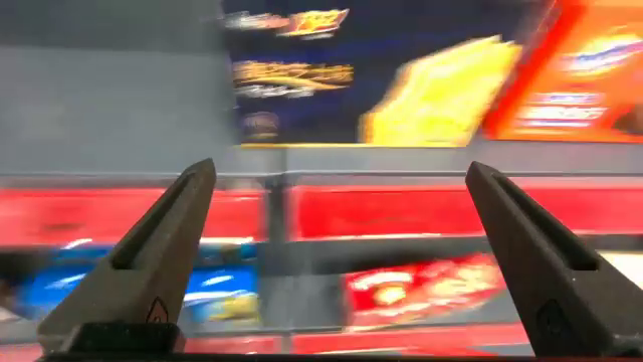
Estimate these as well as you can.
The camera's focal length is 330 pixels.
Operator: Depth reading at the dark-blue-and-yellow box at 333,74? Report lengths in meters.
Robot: 0.181
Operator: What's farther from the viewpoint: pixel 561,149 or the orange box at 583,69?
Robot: pixel 561,149
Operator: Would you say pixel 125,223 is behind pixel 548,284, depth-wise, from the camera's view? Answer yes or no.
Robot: yes
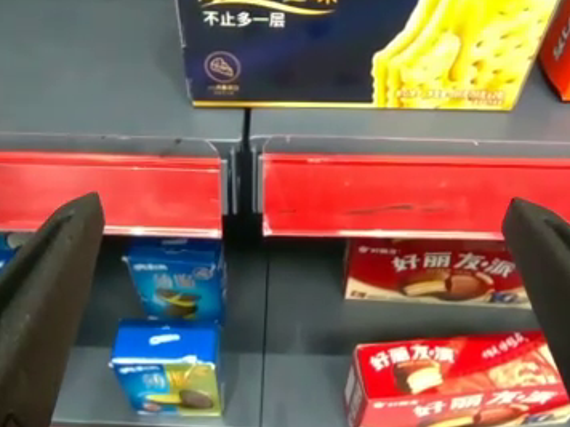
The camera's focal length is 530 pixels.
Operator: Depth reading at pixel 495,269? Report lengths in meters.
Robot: 0.584
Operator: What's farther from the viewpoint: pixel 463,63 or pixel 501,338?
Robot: pixel 501,338
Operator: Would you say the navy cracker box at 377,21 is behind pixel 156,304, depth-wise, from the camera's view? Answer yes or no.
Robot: no
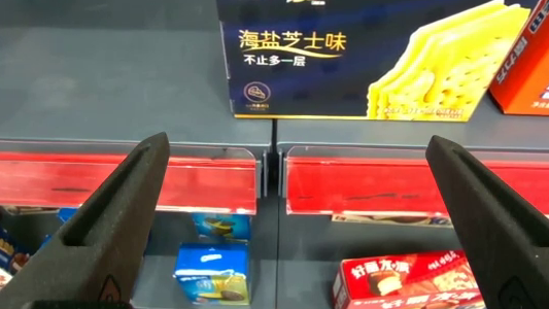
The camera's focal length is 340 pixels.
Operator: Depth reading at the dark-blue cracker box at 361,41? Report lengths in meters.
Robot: 0.182
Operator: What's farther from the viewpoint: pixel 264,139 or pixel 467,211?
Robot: pixel 264,139
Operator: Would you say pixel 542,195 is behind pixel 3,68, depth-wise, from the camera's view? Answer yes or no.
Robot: no
